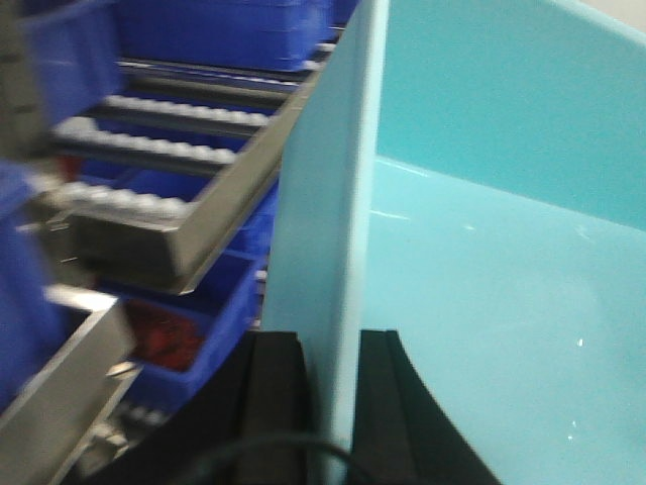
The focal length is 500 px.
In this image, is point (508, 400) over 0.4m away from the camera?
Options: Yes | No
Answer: No
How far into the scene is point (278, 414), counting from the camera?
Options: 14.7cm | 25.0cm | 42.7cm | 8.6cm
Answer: 8.6cm
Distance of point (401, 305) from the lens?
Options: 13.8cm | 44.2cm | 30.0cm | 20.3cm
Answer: 20.3cm
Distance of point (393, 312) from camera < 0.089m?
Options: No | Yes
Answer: No
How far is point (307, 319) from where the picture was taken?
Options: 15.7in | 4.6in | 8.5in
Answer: 4.6in
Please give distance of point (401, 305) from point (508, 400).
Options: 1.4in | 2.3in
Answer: 2.3in
